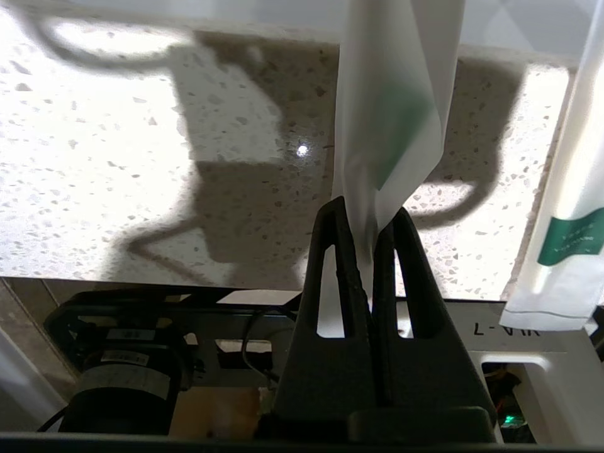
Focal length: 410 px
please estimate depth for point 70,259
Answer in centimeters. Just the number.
19.7
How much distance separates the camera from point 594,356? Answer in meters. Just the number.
0.322
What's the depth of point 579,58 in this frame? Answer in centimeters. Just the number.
12.8
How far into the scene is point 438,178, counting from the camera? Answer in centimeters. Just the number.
15.7
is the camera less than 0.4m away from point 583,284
Yes
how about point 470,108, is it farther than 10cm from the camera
Yes
